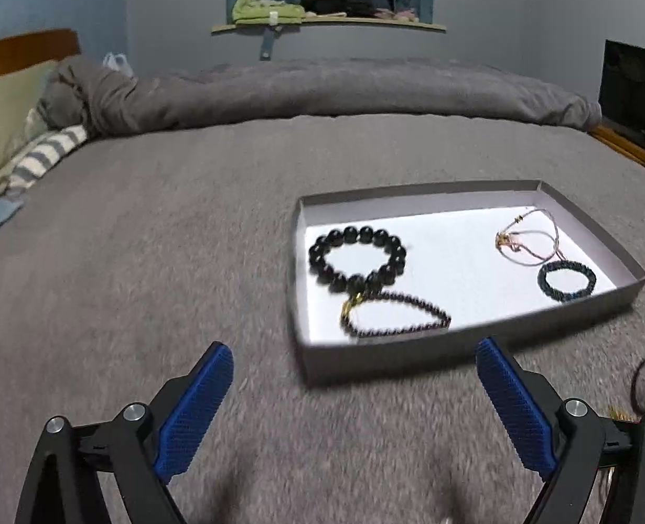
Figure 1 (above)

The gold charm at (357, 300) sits 236 mm from the camera.
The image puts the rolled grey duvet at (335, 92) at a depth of 687 mm.
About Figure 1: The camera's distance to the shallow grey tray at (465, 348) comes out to 178 mm.
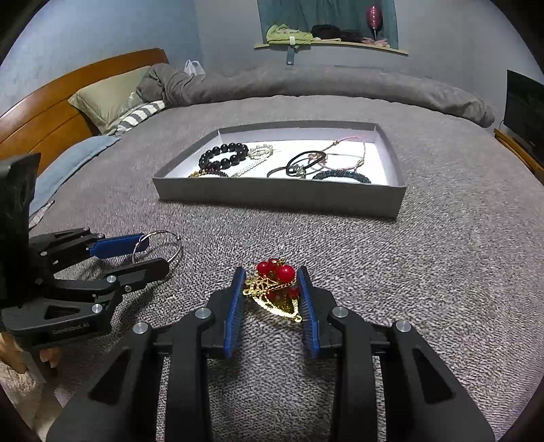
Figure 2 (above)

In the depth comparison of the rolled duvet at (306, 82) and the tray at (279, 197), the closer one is the tray.
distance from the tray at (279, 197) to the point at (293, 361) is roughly 141 mm
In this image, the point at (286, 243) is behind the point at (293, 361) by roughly 66 mm.
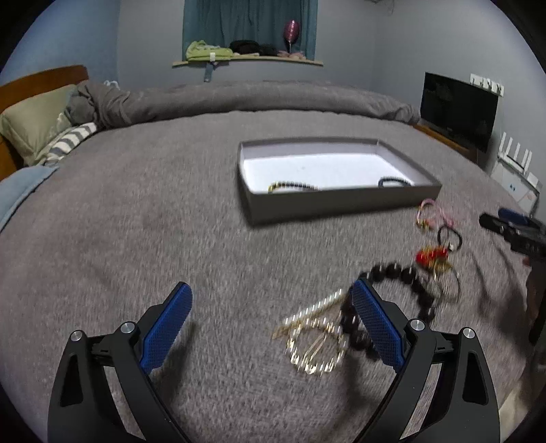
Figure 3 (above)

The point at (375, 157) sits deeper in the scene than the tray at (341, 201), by 165 mm.
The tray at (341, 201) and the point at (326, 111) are 720 mm apart.
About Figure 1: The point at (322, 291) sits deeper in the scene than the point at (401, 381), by 72 mm.
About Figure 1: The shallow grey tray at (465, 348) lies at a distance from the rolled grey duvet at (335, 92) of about 684 mm.
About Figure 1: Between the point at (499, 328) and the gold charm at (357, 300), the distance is 104 mm.
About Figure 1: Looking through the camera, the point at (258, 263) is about 286 mm away.
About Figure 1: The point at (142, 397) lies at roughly 176 mm from the camera.
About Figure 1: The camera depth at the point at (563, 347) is 174 mm.
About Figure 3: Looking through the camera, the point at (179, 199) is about 255 mm away.
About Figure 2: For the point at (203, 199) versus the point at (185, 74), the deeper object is the point at (185, 74).
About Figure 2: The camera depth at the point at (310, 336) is 70 mm.
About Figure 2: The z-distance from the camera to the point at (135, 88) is 871 mm.
